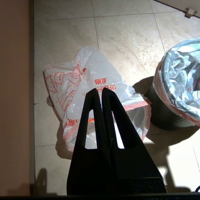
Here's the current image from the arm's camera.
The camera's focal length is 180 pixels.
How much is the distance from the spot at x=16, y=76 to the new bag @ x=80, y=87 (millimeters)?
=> ~195 millimeters
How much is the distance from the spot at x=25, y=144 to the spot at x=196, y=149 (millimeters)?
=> ~617 millimeters
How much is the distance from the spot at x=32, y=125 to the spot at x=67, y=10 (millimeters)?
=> ~614 millimeters
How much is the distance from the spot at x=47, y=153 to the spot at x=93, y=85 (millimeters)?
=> ~292 millimeters
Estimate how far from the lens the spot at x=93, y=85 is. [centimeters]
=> ~57.4 centimeters
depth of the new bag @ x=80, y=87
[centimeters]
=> ~57.2 centimeters
